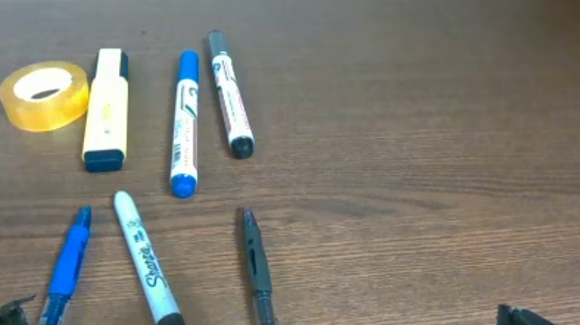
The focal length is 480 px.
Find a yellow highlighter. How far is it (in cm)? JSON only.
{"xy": [106, 115], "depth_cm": 31.1}
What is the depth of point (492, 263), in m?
0.27
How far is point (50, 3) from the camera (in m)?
0.44
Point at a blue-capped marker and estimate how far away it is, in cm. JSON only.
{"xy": [189, 65], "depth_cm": 36.0}
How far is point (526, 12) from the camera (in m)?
0.50
